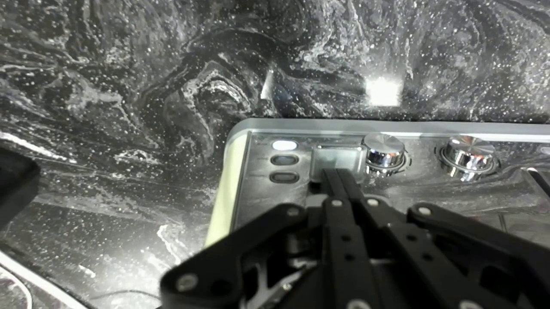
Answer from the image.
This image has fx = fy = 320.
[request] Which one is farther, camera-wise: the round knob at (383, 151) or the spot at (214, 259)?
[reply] I'd go with the round knob at (383, 151).
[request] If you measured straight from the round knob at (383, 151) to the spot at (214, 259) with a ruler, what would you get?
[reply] roughly 13.9 cm
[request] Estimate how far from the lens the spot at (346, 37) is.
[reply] Estimated at 22.2 cm.
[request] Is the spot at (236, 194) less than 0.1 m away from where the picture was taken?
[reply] nope
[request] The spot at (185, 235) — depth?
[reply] I'd say 33.6 cm.
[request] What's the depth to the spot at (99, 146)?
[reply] 27.7 cm, roughly.
